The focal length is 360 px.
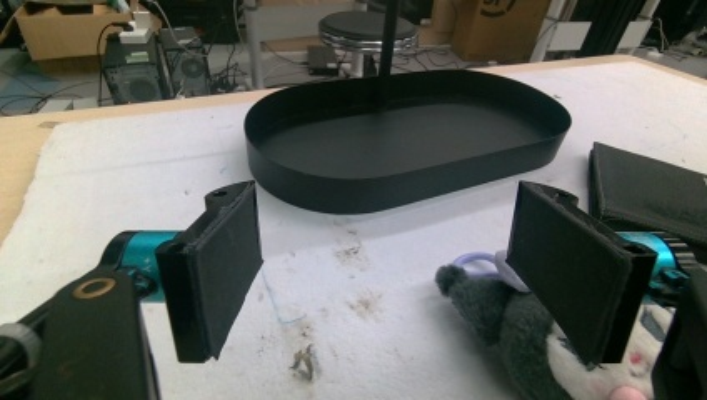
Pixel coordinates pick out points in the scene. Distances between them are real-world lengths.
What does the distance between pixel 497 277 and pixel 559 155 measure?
0.211m

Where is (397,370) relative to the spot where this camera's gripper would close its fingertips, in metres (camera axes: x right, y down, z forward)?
(0.011, 0.072, 0.054)

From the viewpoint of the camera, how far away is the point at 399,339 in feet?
0.590

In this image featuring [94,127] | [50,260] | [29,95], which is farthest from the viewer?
[29,95]

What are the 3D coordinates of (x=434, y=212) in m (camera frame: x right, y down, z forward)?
(0.057, 0.009, 0.257)

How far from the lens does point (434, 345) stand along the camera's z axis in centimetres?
17.8

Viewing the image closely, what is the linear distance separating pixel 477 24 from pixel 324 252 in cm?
261.4

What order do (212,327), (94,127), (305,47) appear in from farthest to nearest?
(305,47), (94,127), (212,327)

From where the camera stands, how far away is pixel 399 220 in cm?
24.7

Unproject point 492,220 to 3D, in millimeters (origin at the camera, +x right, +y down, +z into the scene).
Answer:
(97, 14, 253)

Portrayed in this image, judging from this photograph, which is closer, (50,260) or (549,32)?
(50,260)

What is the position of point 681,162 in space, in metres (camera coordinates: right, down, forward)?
(0.306, -0.035, 0.336)

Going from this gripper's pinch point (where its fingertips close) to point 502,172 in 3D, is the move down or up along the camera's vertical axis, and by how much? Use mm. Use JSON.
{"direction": "up", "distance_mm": 30}

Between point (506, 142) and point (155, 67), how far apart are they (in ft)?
4.214

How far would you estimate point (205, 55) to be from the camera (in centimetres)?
147.5

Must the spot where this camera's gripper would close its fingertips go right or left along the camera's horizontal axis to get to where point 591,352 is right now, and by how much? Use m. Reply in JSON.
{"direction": "right", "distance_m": 0.041}

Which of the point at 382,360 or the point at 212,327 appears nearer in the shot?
the point at 212,327

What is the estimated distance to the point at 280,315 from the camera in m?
0.186

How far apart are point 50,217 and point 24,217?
0.053 ft

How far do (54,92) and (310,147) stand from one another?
6.903 feet

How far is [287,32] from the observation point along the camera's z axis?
1757 mm

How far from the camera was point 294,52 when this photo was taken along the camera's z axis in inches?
94.45

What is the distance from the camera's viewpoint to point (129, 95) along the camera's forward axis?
49.50 inches

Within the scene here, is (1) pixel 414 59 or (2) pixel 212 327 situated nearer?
(2) pixel 212 327

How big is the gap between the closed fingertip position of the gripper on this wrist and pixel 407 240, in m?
0.123

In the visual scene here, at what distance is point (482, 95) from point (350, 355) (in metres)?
0.334

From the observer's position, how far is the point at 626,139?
367 mm
